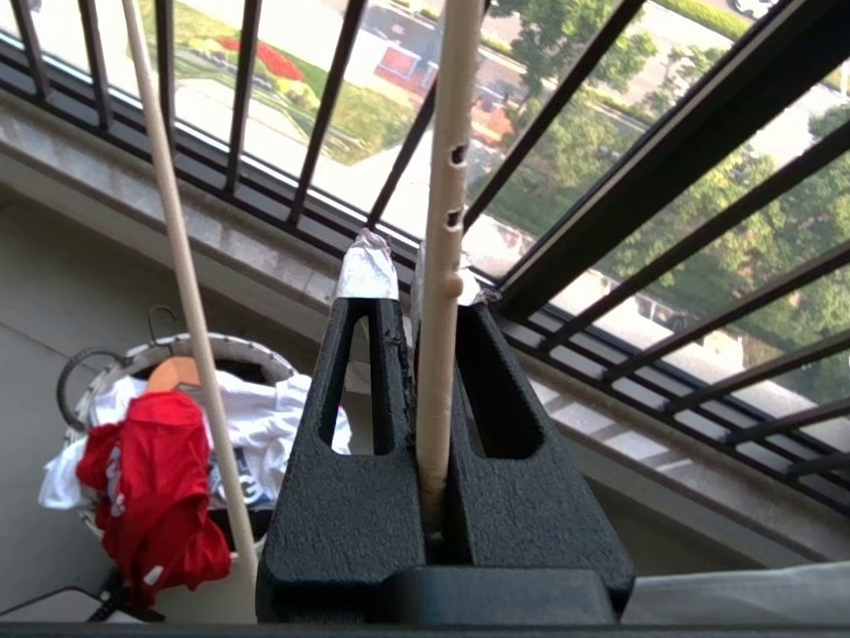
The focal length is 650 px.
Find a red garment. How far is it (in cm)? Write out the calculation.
Location: (145, 457)
Opposite edges: (128, 414), (193, 588)
Apparent span = √((193 − 128)² + (588 − 414)²) = 186 px
Physical span ≈ 25.7 cm
Depth = focal length × physical span / apparent span = 650 × 25.7 / 186 = 89.8 cm
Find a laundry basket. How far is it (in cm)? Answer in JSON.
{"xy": [233, 348], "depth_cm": 104.5}
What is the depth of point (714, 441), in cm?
114.1
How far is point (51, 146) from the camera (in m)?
1.169
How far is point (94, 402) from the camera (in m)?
0.969
